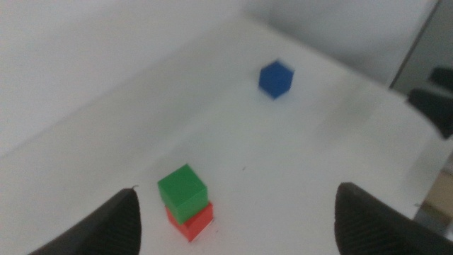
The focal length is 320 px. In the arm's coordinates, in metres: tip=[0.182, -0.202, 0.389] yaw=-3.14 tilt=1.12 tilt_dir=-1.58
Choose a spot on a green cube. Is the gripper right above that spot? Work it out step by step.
Green cube: pixel (182, 190)
Going straight down, the gripper lands: below the picture
Offset right in the picture ≈ -0.061 m
Offset up in the picture ≈ 0.173 m
Picture right, in the arm's axes = (cos(yaw), sin(yaw)) = (cos(-3.14), sin(-3.14)) = (-1.000, -0.002)
Picture up, in the arm's axes = (-sin(yaw), cos(yaw)) = (0.002, -1.000)
Move = offset right × picture right + offset up × picture up = -0.061 × (-1.000, -0.002) + 0.173 × (0.002, -1.000) = (0.061, -0.173) m
Goal = tip + move = (0.182, -0.202) + (0.061, -0.173) = (0.243, -0.375) m
Distance to move = √(0.061² + (-0.173)²) = 0.183 m
Lined up (within 0.02 m)? 0.183 ≥ 0.02, so no
